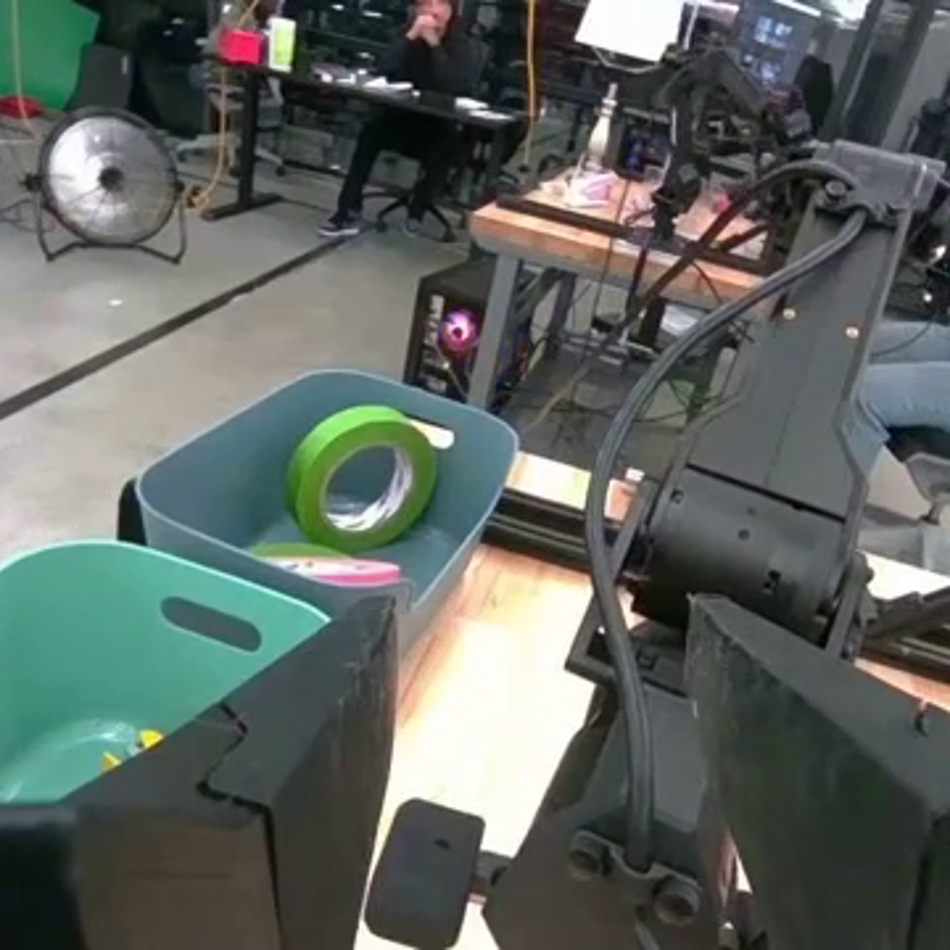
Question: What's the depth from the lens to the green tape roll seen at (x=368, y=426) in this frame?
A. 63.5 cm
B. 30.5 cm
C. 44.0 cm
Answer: A. 63.5 cm

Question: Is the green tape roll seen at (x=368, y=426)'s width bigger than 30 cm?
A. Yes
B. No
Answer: B. No

